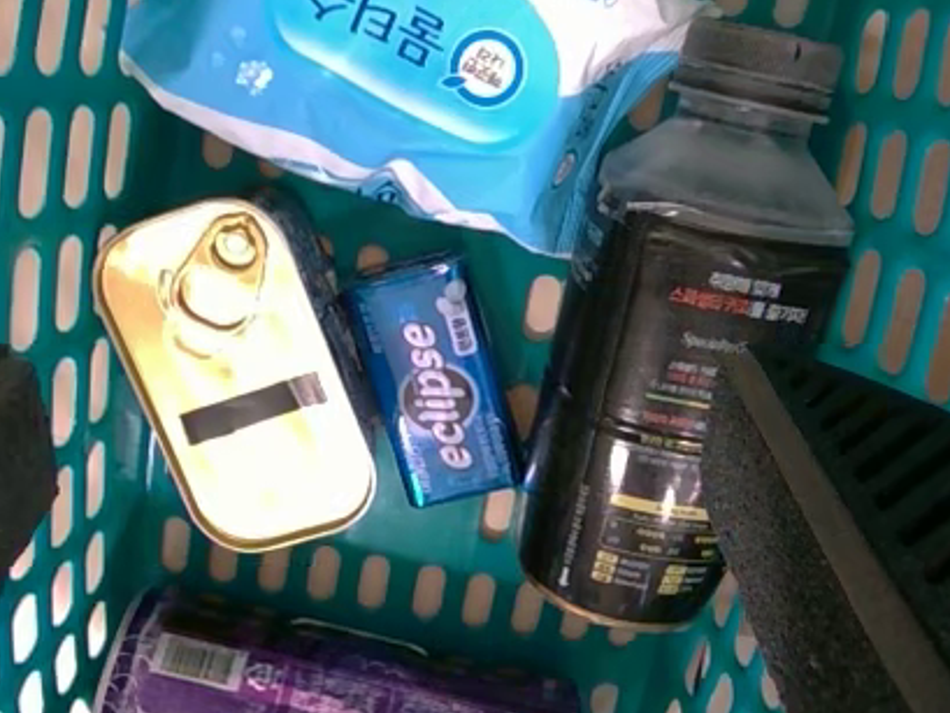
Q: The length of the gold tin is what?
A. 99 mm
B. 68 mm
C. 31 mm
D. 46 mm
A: A
